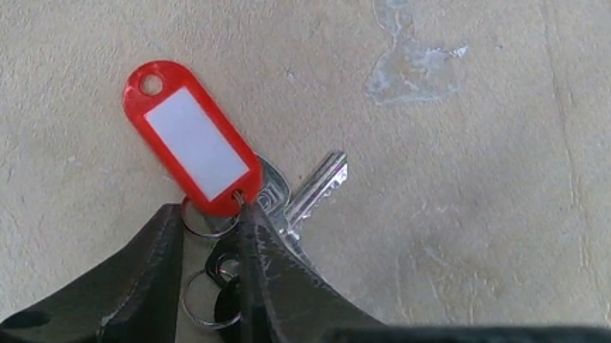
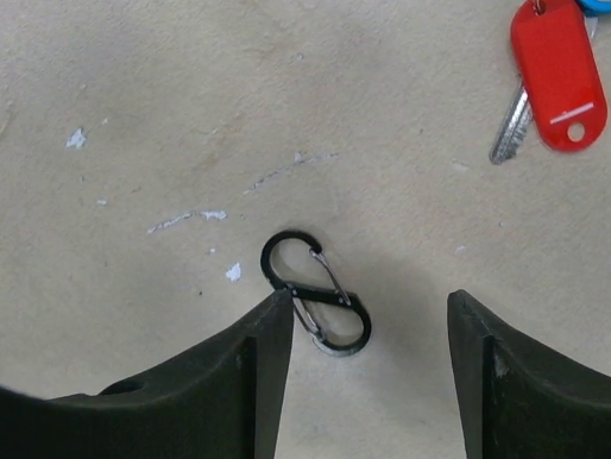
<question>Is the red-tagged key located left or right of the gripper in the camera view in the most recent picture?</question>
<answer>Right.</answer>
